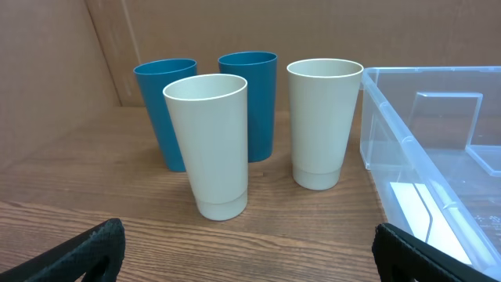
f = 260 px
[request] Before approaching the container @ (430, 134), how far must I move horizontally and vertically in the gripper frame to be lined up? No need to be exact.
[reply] 28 cm right, 9 cm down
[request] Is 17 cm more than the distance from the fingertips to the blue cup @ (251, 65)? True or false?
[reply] False
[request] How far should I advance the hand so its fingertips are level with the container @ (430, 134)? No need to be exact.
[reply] 29 cm
